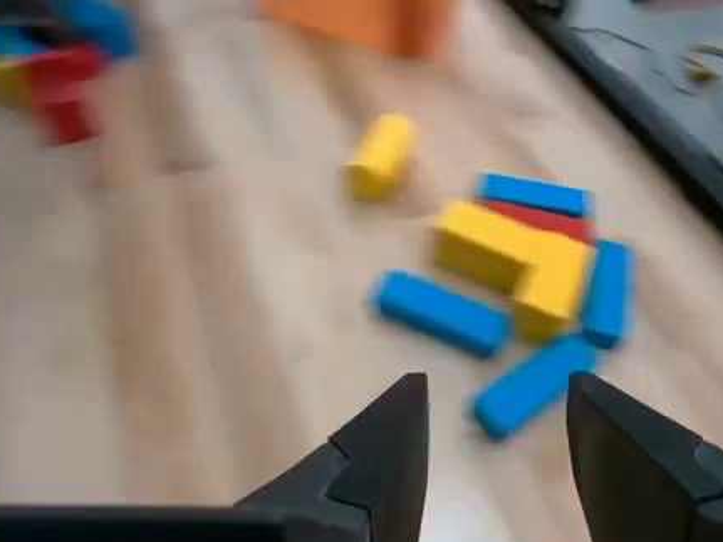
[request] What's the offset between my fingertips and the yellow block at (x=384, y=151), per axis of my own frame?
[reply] You'd move 5.1 cm to the left, 2.5 cm up and 27.6 cm forward.
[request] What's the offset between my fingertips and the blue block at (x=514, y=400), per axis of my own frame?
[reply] You'd move 2.4 cm to the right, 8.6 cm down and 14.7 cm forward.
